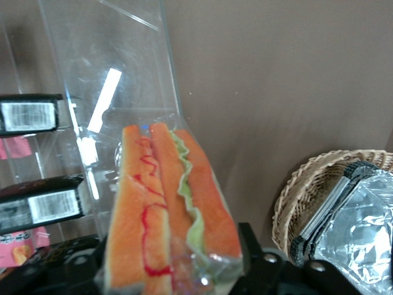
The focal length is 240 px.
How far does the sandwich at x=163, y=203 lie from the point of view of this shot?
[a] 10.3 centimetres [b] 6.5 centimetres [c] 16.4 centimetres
[a] 10.3 centimetres
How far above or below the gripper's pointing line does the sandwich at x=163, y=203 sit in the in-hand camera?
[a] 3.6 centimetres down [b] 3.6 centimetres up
[b] 3.6 centimetres up
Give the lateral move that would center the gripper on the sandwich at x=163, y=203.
0.6 centimetres left
